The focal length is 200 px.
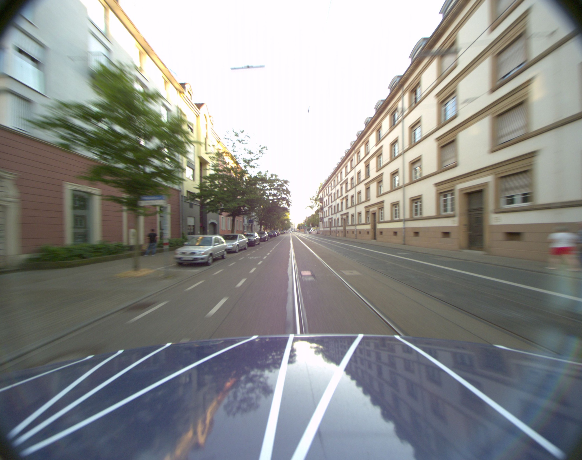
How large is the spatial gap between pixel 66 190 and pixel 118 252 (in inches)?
144

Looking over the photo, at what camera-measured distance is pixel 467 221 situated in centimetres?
1256

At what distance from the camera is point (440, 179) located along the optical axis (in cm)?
1446

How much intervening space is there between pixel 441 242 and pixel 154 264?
18031mm

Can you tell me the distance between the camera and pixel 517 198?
9.76 metres

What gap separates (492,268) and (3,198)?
19.4 m

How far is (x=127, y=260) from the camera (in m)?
11.4

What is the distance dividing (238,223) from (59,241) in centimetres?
3176

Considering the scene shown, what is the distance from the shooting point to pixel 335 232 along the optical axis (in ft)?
162

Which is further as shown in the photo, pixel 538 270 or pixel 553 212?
pixel 553 212

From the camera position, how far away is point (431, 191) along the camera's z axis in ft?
50.6

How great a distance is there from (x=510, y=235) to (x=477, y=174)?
369 centimetres

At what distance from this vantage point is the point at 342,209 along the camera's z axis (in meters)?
41.6

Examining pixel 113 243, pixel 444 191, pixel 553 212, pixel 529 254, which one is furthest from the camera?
pixel 444 191

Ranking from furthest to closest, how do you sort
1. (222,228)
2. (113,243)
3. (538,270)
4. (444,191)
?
(222,228) → (444,191) → (113,243) → (538,270)

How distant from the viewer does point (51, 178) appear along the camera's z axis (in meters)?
8.97

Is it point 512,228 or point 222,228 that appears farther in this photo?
point 222,228

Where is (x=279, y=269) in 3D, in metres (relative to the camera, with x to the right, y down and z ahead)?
(-0.53, 1.59, 8.74)

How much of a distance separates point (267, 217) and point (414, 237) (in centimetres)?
2983

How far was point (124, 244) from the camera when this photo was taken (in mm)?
12946

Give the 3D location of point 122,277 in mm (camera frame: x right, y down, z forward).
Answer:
(-6206, 1671, 7497)

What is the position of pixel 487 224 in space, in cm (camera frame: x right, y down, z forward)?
(1056, -45, 1106)
